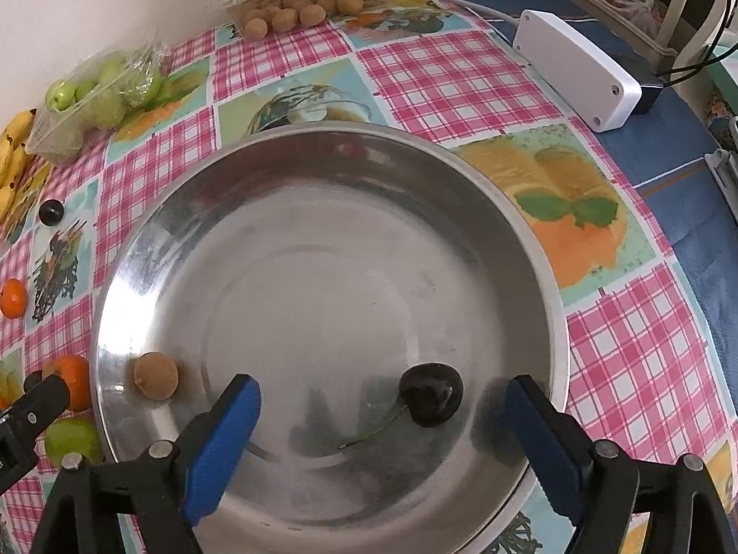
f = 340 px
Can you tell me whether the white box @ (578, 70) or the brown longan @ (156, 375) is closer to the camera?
That would be the brown longan.
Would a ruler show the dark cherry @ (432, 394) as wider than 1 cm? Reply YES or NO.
YES
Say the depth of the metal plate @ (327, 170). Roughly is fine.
About 18 cm.
